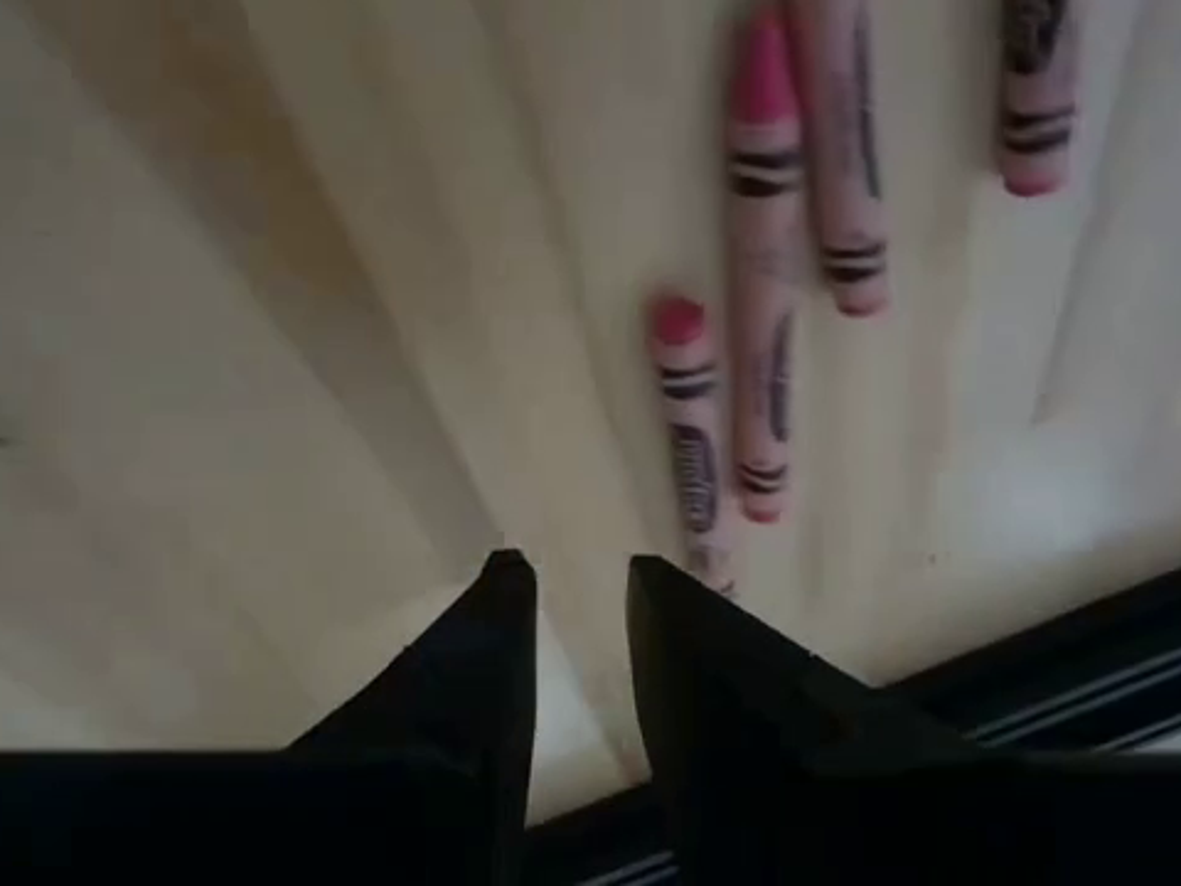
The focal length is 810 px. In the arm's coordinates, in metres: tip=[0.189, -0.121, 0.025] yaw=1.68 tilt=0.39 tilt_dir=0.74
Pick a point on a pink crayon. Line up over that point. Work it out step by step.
Pink crayon: pixel (1037, 114)
Spot straight below the gripper: (524, 422)
Offset right in the image ≈ 0.076 m
Offset up in the image ≈ 0.047 m
Image right, in the arm's axes = (cos(yaw), sin(yaw)) = (cos(1.68), sin(1.68)) = (-0.109, 0.994)
Image up, in the arm's axes = (-sin(yaw), cos(yaw)) = (-0.994, -0.109)
Move = offset right × image right + offset up × image up = 0.076 × (-0.109, 0.994) + 0.047 × (-0.994, -0.109) = (-0.055, 0.070) m
Goal = tip + move = (0.189, -0.121) + (-0.055, 0.070) = (0.134, -0.051) m
Distance to move = √((-0.055)² + 0.070²) = 0.089 m
Already lined up (within 0.02 m)? 0.089 ≥ 0.02, so no
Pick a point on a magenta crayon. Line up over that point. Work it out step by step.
Magenta crayon: pixel (825, 50)
Spot straight below the gripper: (524, 422)
Offset right in the image ≈ 0.039 m
Offset up in the image ≈ 0.057 m
Image right, in the arm's axes = (cos(yaw), sin(yaw)) = (cos(1.68), sin(1.68)) = (-0.109, 0.994)
Image up, in the arm's axes = (-sin(yaw), cos(yaw)) = (-0.994, -0.109)
Move = offset right × image right + offset up × image up = 0.039 × (-0.109, 0.994) + 0.057 × (-0.994, -0.109) = (-0.061, 0.033) m
Goal = tip + move = (0.189, -0.121) + (-0.061, 0.033) = (0.128, -0.088) m
Distance to move = √((-0.061)² + 0.033²) = 0.069 m
Already lined up (within 0.02 m)? 0.069 ≥ 0.02, so no
